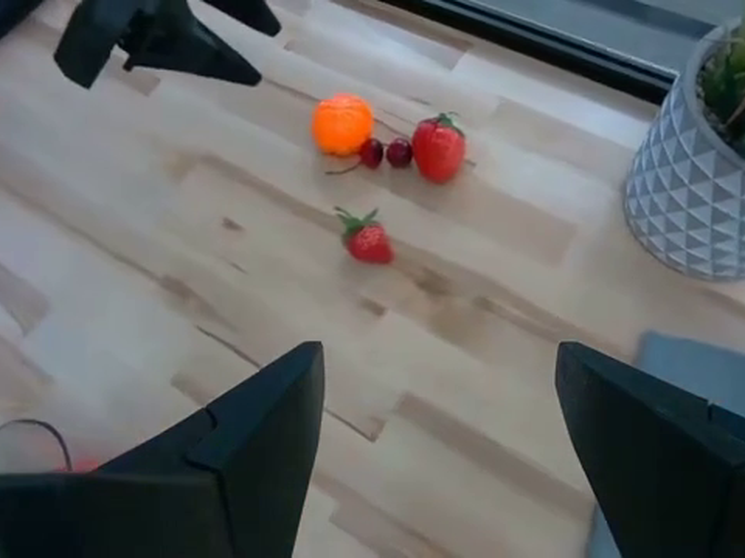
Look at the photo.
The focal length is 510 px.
Should the end effector go left or right so it's aligned with the grey slab at (734, 388)?
=> Right.
Is moving up or moving down in the wrist cam view what aims the gripper at the grey slab at (734, 388)?
=> Down.
Need depth of the grey slab at (734, 388) from the camera.
=> 325 mm.
